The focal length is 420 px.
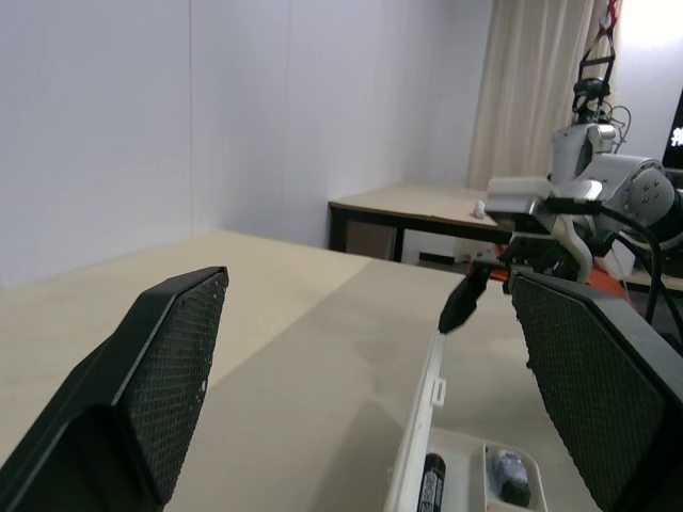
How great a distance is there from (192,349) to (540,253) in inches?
12.06

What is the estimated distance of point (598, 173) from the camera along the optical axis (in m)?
0.368

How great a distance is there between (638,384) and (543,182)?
27.9cm

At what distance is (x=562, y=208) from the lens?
299 millimetres

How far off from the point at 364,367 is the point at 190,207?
1.897 ft

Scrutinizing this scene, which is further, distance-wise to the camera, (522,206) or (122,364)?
(522,206)

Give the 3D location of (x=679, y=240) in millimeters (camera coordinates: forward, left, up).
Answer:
(373, -304, 15)

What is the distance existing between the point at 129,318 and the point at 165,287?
1.1cm

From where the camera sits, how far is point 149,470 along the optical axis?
6.4 cm

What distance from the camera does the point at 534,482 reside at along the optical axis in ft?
0.997

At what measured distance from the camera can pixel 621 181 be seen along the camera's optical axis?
34.4 cm

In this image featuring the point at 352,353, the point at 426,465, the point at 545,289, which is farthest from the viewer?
the point at 352,353

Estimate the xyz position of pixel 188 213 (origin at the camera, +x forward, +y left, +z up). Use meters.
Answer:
(0.881, 0.318, 0.091)

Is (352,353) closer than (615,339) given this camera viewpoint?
No

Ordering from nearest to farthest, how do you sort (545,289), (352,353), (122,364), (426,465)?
(122,364) < (545,289) < (426,465) < (352,353)

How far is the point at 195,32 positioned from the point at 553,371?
906 mm

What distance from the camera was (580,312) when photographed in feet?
0.246

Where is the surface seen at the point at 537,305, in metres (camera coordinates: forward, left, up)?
(0.092, -0.043, -0.011)

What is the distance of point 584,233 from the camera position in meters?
0.340

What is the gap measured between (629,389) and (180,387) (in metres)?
0.073

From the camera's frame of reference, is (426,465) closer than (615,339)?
No

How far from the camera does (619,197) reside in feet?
1.128

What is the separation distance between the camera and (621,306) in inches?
2.89
